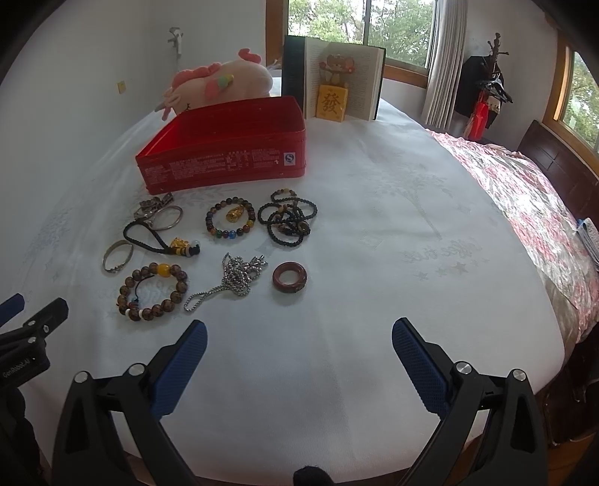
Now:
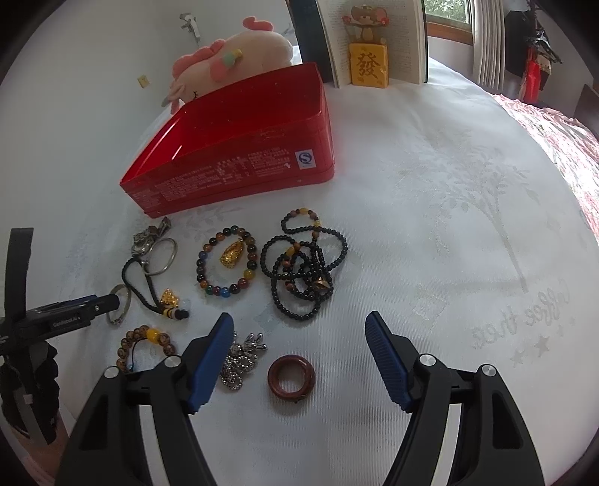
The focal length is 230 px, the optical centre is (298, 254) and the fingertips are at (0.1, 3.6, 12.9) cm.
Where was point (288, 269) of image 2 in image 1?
[279, 219]
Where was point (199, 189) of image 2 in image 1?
[206, 172]
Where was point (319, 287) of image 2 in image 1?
[302, 228]
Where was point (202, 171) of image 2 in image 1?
[214, 157]
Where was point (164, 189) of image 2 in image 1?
[176, 168]
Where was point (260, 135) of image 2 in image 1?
[264, 138]
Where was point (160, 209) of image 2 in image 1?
[164, 186]
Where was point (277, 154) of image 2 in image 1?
[271, 153]
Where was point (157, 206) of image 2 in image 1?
[162, 183]
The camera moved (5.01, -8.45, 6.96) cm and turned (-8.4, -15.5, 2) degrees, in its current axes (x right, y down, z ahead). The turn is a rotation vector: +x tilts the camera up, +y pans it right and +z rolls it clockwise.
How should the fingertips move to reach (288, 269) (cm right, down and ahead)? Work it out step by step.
In image 1: (279, 219)
Lens distortion: small
With the camera's turn undone = (279, 219) rotated by (8.4, 15.5, -2) degrees = (340, 182)
Shift in y = 182 − 269 = -87 px
Pixels from centre = 182 − 254 = -72 px
Depth = (focal length × move down − pixels from centre × move ahead) ÷ shift = (230 × (-8.45) − (-72) × 6.96) ÷ (-87) = (-1943.5 − (-501.12)) ÷ (-87) = -1442.38 ÷ (-87) = 16.6 cm
Right of the camera = (x − centre x) × depth ÷ focal length = (288 − 298) × 16.6 ÷ 230 = -0.7 cm
Down from the camera = (y − centre y) × depth ÷ focal length = (269 − 254) × 16.6 ÷ 230 = 1.1 cm
Offset = (right, down, depth) − fingertips = (-0.7, 1.1, 16.6) − (0.1, 3.6, 12.9) = (-0.8, -2.5, 3.7) cm
Between the fingers? no
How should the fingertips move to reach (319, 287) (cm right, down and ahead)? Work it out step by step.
In image 1: (302, 228)
Lens distortion: small
With the camera's turn undone = (302, 228) rotated by (8.4, 15.5, -2) degrees = (366, 190)
Shift in y = 190 − 287 = -97 px
Pixels from centre = 190 − 254 = -64 px
Depth = (focal length × move down − pixels from centre × move ahead) ÷ shift = (230 × (-8.45) − (-64) × 6.96) ÷ (-97) = (-1943.5 − (-445.44)) ÷ (-97) = -1498.06 ÷ (-97) = 15.4 cm
Right of the camera = (x − centre x) × depth ÷ focal length = (319 − 298) × 15.4 ÷ 230 = 1.4 cm
Down from the camera = (y − centre y) × depth ÷ focal length = (287 − 254) × 15.4 ÷ 230 = 2.2 cm
Offset = (right, down, depth) − fingertips = (1.4, 2.2, 15.4) − (0.1, 3.6, 12.9) = (1.3, -1.4, 2.5) cm
Between the fingers? no
